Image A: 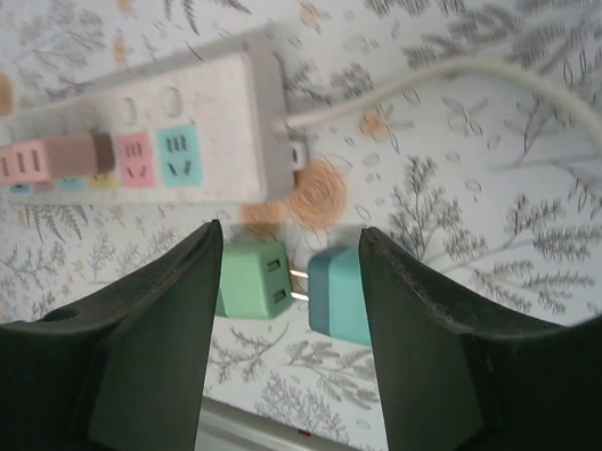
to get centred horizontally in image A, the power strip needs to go right.
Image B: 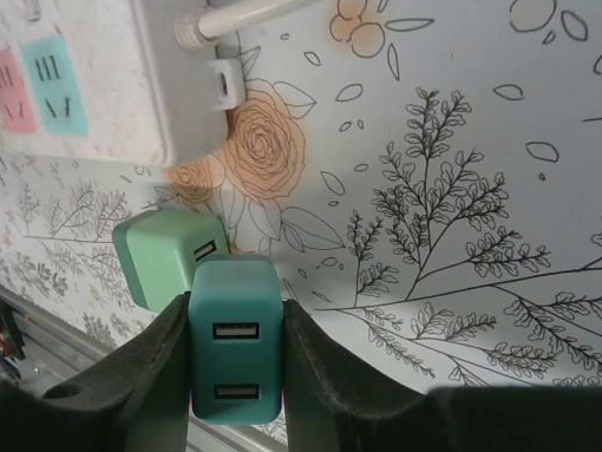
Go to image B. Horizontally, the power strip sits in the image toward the left.
